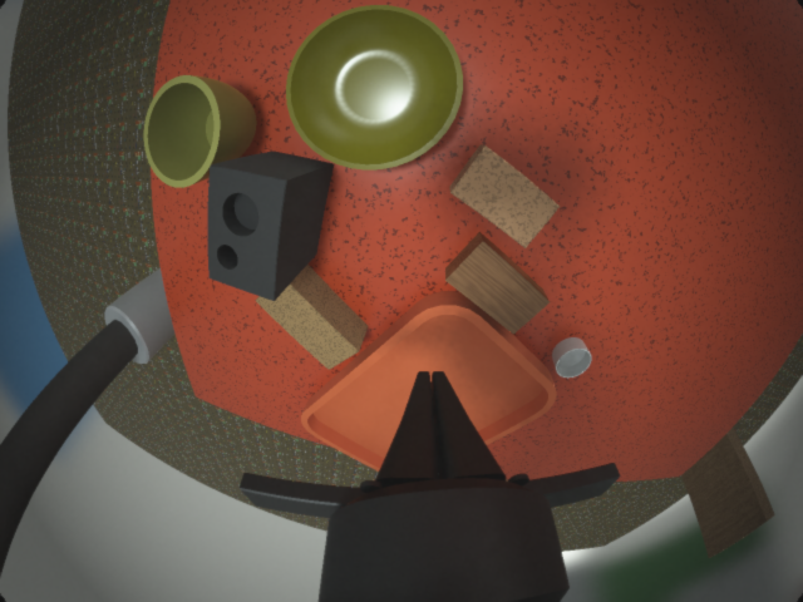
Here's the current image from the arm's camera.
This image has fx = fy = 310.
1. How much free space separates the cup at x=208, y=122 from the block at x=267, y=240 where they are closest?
9 millimeters
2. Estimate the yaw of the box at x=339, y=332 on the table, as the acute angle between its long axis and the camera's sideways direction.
50 deg
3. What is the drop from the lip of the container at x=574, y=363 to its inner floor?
11 millimeters
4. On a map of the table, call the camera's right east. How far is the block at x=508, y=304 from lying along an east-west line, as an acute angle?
37 deg
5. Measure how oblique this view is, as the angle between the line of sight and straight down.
31 deg
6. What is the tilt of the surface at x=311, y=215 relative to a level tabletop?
90 deg
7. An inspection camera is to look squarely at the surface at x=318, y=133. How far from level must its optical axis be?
34 deg
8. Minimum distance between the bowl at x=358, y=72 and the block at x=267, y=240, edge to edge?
6 millimeters
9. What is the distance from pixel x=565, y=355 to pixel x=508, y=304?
84 millimeters
